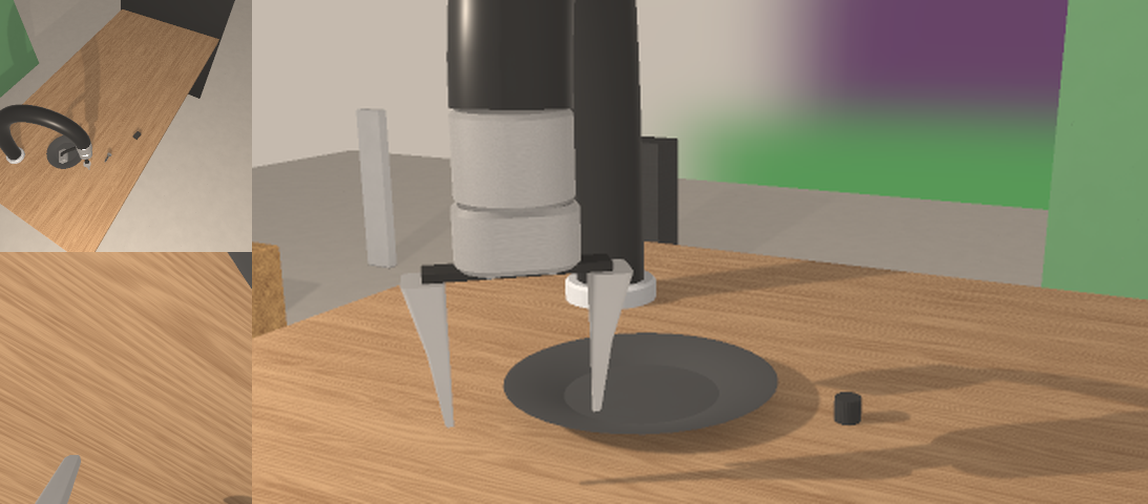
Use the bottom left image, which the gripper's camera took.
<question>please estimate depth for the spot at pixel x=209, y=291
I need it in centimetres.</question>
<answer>About 13.0 centimetres</answer>
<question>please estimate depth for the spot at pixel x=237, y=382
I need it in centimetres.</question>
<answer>About 15.3 centimetres</answer>
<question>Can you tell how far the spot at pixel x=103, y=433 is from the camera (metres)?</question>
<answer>About 0.184 metres</answer>
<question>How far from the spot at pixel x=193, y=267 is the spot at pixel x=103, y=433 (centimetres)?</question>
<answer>About 9.6 centimetres</answer>
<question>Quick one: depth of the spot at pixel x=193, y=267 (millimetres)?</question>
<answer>About 126 millimetres</answer>
